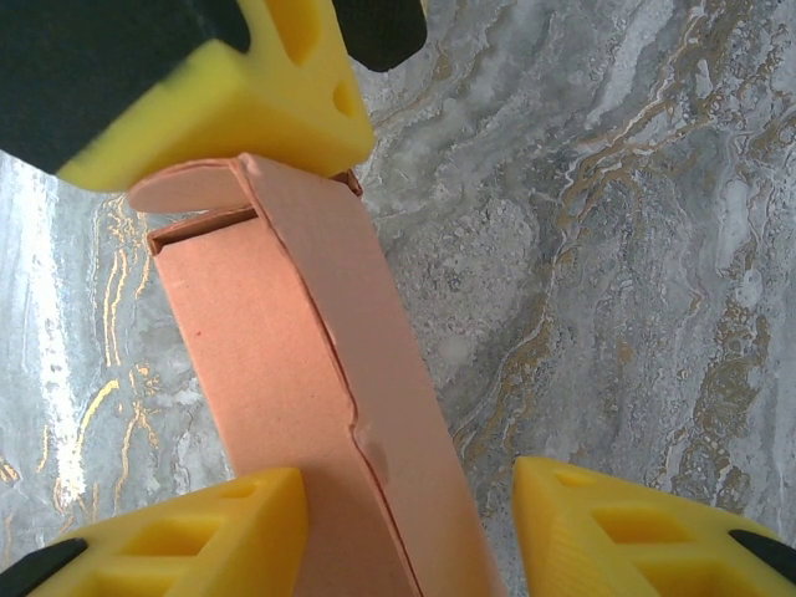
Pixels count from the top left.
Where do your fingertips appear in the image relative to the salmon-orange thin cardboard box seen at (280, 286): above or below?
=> below
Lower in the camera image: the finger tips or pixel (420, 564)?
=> pixel (420, 564)
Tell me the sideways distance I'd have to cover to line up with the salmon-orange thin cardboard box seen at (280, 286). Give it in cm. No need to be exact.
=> left: 2 cm
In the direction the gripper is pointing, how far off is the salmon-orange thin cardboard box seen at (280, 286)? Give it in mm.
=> 10 mm
